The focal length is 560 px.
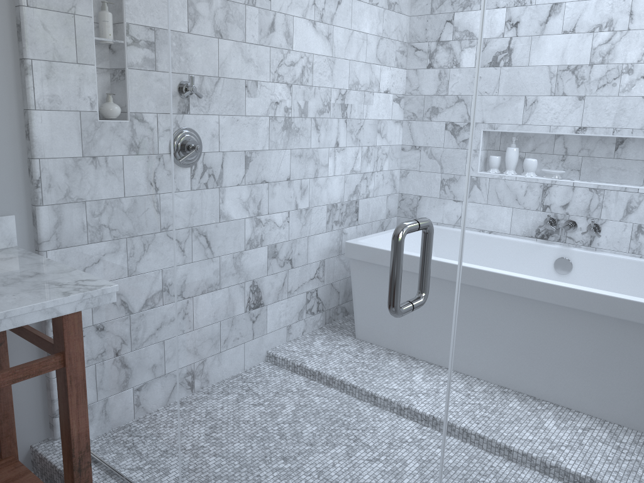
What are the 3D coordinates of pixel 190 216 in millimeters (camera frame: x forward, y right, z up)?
(4008, -942, 179)

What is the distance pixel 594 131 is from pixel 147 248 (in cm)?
369

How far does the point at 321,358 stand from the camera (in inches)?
151

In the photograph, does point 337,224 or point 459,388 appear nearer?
point 459,388

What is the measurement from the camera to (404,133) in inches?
205

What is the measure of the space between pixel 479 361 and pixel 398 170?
202 centimetres

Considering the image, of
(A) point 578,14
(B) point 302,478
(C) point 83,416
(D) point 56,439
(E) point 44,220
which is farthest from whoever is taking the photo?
(A) point 578,14

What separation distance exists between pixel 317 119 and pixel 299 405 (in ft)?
7.78

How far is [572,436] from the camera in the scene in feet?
11.0

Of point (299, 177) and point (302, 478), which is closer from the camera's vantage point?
point (302, 478)

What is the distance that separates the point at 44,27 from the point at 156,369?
2854 millimetres

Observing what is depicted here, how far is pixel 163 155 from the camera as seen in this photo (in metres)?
4.13

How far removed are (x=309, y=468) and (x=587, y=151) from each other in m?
3.50

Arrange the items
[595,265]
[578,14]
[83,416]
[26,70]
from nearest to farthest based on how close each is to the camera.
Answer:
[83,416]
[26,70]
[595,265]
[578,14]

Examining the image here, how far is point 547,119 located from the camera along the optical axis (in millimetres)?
4788

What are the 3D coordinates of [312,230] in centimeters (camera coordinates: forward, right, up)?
(440, -7, 9)

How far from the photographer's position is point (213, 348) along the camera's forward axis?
149 inches

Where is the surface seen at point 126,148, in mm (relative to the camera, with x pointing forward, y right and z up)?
(4132, -1451, 692)

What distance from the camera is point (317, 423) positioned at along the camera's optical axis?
3.27 meters

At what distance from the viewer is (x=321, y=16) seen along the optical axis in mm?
4848

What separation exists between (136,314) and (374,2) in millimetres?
3485

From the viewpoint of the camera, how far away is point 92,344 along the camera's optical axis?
388 centimetres

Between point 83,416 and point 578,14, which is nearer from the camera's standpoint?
point 83,416
